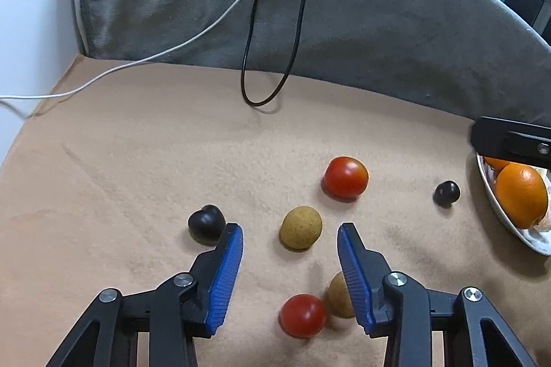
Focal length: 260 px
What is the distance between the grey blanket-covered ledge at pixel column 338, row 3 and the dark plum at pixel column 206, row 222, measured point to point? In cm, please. 23.5 centimetres
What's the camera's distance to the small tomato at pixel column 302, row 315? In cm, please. 11.9 centimetres
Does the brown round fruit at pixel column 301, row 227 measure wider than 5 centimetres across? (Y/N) N
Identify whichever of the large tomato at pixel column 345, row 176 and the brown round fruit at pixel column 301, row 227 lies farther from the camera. the large tomato
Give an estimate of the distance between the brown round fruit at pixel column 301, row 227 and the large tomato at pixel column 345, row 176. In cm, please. 5.2 centimetres
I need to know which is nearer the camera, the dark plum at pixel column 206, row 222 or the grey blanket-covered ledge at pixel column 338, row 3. the dark plum
